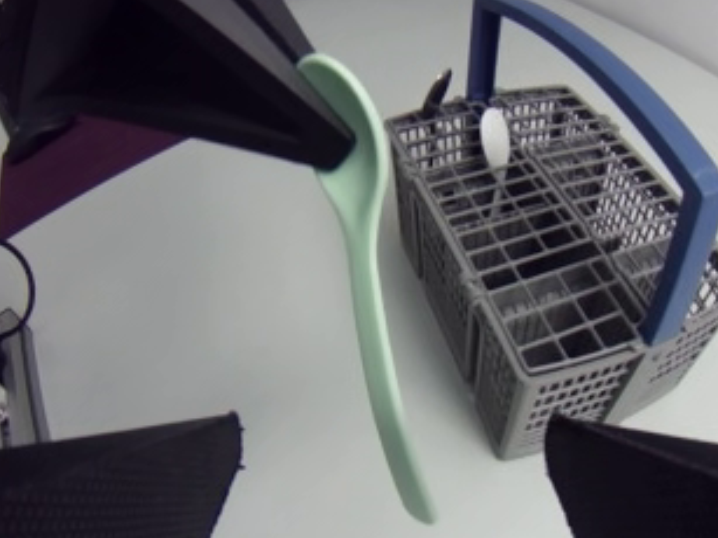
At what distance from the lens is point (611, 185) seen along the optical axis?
0.333 m

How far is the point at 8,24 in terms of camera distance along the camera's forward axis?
0.092 meters

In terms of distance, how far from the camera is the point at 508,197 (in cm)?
30.1

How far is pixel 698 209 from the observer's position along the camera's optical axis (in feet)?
0.541

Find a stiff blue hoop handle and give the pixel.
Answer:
(616, 90)

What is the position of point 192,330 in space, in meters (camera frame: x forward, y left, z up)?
(0.412, 0.134, -0.049)

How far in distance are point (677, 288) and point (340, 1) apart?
810 mm

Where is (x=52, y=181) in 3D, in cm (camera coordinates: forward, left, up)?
(59.2, 39.1, 11.4)

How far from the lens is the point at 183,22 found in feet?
0.316

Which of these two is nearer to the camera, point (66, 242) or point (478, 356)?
point (478, 356)

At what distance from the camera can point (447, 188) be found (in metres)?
0.321

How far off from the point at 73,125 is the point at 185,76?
0.702 m

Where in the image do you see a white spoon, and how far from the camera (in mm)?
[494, 132], 301 mm

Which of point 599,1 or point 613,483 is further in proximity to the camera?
point 599,1

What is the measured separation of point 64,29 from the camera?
9.9cm

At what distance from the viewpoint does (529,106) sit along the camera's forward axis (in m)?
0.373

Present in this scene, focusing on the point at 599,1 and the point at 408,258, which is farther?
the point at 599,1

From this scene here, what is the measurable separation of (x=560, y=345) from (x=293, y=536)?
19.9 cm

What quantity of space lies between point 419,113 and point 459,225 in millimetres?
103
